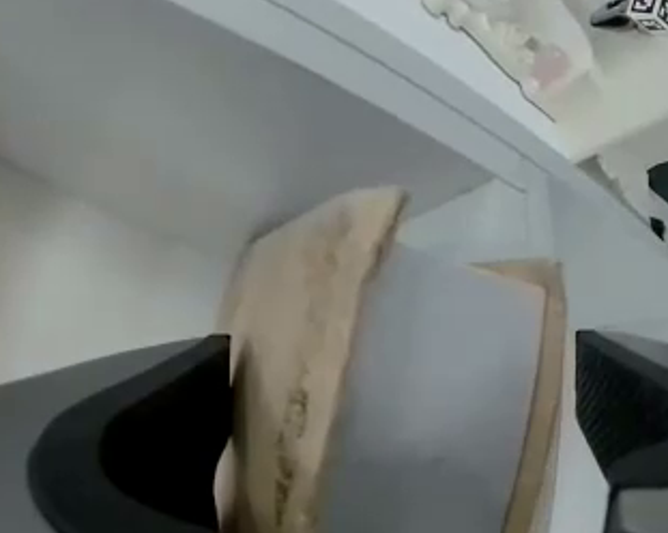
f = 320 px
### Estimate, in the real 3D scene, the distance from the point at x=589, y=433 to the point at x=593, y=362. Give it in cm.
2.4 cm

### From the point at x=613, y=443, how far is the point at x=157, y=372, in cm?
11.1 cm

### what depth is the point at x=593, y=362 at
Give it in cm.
7.4 cm

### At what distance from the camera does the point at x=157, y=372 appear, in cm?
7.2 cm

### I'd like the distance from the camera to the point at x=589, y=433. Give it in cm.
7.6 cm

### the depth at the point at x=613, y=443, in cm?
6.3 cm

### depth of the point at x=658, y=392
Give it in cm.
4.7 cm

